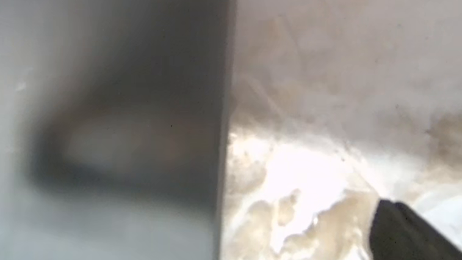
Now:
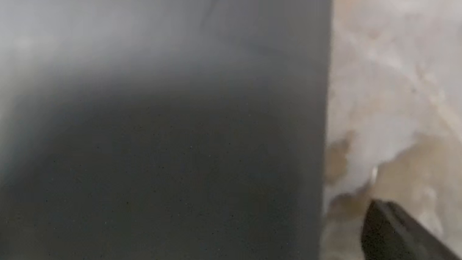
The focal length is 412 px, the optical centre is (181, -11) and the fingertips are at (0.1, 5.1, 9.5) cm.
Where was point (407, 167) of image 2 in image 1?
[340, 214]
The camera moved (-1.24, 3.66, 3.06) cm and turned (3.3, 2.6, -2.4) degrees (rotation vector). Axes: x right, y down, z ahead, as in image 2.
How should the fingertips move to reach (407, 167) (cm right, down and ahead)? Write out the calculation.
Same point in image 1: (340, 214)
Lens distortion: small
Corrected for the turn = (340, 214) rotated by (-3.3, -2.6, 2.4) degrees = (314, 248)
Disparity in x = 314 - 407 = -93 px
Pixels from centre = 314 - 181 = 133 px
Depth = (focal length * move right - pixels from centre * move ahead) / disparity = (412 * (-1.24) - 133 * 3.06) / (-93) = (-510.88 - 406.98) / (-93) = -917.86 / (-93) = 9.9 cm
Right of the camera ~ 5.5 cm
Down from the camera ~ 4.0 cm
Offset = (right, down, depth) - fingertips = (5.5, 4.0, 9.9) - (0.1, 5.1, 9.5) = (5.4, -1.1, 0.4) cm
Would closing now pinch that exact spot? no
